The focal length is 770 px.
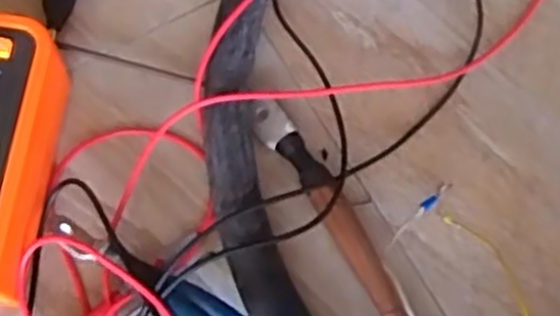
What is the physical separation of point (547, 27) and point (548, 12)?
1.1 cm

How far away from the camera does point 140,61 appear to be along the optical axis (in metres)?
0.504

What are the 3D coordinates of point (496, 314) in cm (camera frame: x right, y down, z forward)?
(12.8, 9.2, 46.1)

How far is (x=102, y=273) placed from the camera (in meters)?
0.444

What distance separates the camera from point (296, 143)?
1.553 feet

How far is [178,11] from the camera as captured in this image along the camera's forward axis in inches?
20.37

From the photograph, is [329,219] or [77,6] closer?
[329,219]

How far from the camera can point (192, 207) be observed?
47.9 centimetres

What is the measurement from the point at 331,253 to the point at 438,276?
6.6 centimetres

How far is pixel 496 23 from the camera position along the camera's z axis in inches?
20.57

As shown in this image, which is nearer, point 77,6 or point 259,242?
point 259,242

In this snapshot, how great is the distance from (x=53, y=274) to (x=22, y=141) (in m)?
0.086

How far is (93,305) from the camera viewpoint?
17.93 inches

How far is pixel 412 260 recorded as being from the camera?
0.470m

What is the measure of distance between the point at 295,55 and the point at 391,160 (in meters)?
0.094

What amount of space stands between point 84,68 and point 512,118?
11.13 inches

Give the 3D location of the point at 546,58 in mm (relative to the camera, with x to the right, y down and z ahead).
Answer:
(182, -68, 524)

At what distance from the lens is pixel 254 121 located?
484mm

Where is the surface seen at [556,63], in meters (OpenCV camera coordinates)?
(0.188, -0.064, 0.523)

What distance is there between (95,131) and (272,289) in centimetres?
15.2
